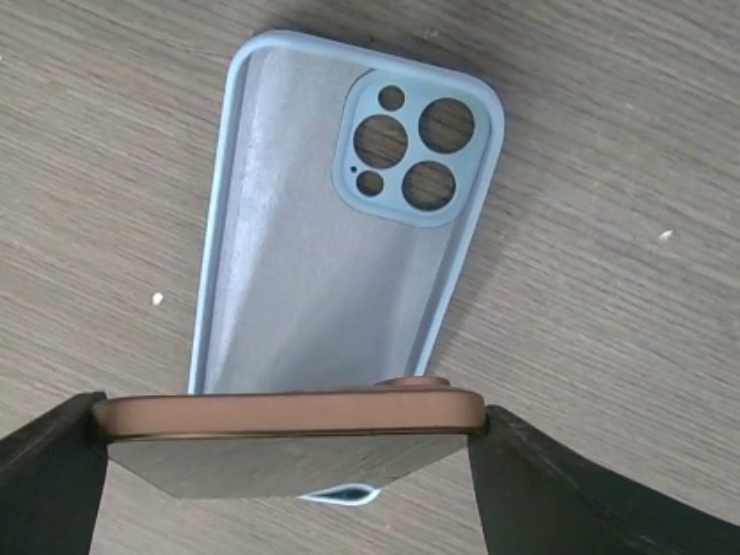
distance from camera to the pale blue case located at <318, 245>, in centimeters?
Roughly 23.5 cm from the viewpoint.
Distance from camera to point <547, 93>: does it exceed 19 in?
nope
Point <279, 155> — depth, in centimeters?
Roughly 22.2 cm from the viewpoint.
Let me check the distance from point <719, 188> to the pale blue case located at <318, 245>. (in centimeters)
About 12.1 cm apart.
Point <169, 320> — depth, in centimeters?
Around 25.6 cm.
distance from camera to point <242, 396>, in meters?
Roughly 0.126 m.
